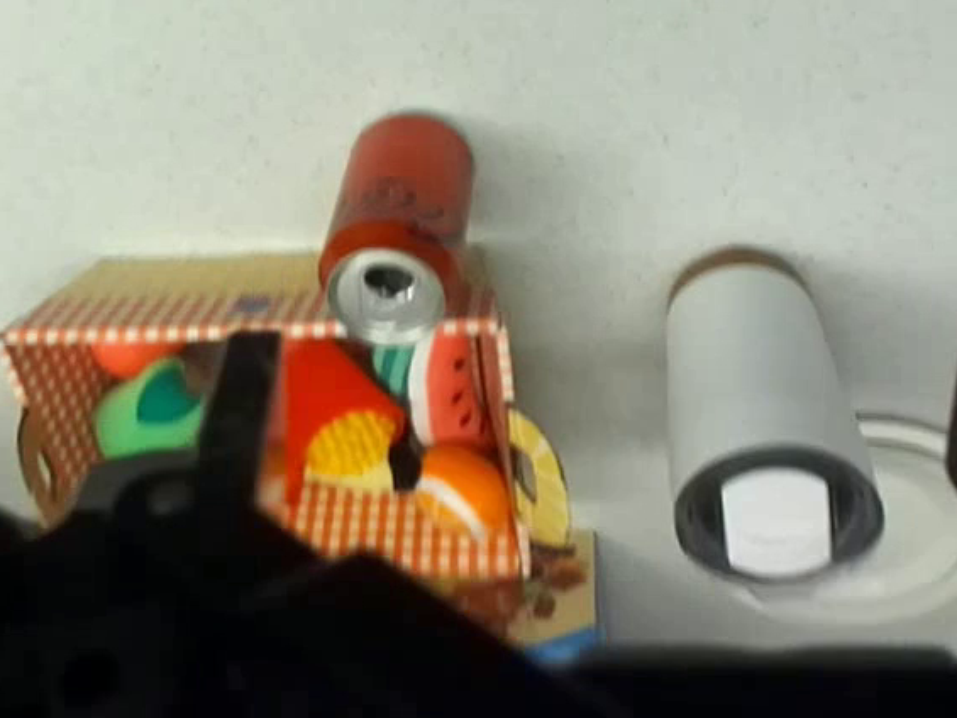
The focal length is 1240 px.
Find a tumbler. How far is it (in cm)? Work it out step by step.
Position in the image: (761, 388)
Edges: (667, 440), (845, 397)
Span in the image = sqrt((845 - 667)^2 + (440 - 397)^2) = 183 px
True span ≈ 8.1 cm
Depth = focal length * true span / span in the image = 1240 * 8.1 / 183 = 54.9 cm
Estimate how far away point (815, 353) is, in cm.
59.6
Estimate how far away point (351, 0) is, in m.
0.620
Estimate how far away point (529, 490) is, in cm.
64.3
